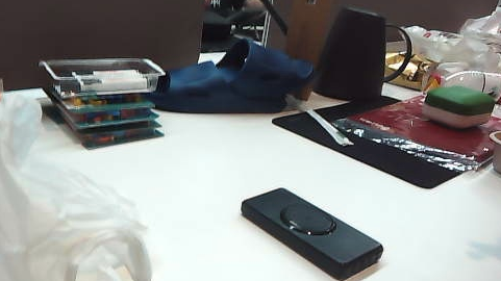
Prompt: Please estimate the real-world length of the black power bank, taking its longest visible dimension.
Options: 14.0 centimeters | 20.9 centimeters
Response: 14.0 centimeters

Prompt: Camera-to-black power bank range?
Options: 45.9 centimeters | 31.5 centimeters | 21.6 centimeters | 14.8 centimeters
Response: 45.9 centimeters

